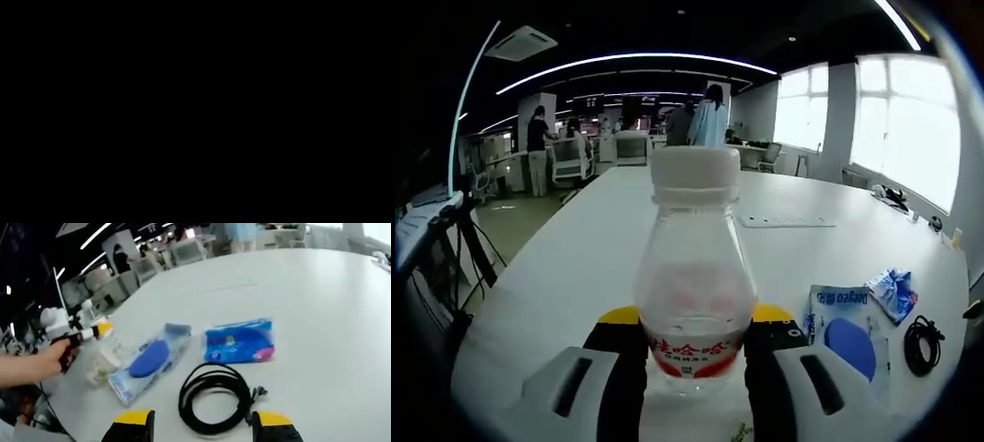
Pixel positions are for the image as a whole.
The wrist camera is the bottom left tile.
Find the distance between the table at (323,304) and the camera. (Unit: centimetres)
29.2 cm
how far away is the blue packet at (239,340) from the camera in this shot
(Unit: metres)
0.283 m
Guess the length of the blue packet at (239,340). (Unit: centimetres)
12.8 cm
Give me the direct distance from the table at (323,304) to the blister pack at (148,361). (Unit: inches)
17.9 in
